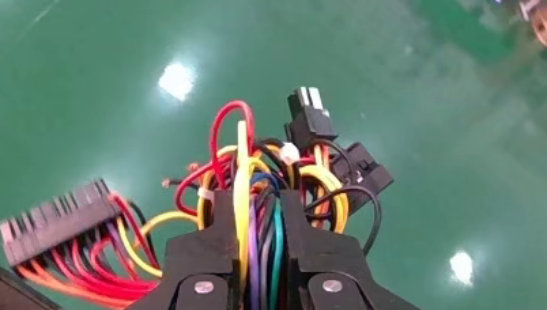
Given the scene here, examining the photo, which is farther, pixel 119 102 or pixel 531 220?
pixel 531 220

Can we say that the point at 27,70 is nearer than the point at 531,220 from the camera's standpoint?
Yes

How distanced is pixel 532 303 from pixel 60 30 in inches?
71.49

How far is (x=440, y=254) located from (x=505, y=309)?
29.1 cm

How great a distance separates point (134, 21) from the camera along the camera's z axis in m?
1.870

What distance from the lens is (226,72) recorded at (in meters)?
1.979

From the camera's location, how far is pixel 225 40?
207.7 centimetres

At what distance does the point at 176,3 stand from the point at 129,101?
0.544 meters

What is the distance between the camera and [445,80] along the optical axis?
282.7 cm

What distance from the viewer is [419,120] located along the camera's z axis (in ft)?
8.176

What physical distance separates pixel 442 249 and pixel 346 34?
101.3 cm

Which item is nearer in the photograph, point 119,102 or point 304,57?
point 119,102

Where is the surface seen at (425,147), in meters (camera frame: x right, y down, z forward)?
(0.585, -0.024, 2.384)

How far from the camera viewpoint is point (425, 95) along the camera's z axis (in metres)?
2.638

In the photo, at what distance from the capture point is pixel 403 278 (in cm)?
184.7

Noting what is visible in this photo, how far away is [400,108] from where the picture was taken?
2471 millimetres

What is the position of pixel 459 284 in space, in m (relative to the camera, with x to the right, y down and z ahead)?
(0.606, 0.430, 1.979)

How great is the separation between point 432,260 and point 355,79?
2.601ft

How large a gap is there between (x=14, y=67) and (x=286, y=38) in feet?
3.602

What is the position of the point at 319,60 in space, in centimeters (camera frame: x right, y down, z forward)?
(16.9, -35.8, 234.1)

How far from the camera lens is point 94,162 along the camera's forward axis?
57.46 inches
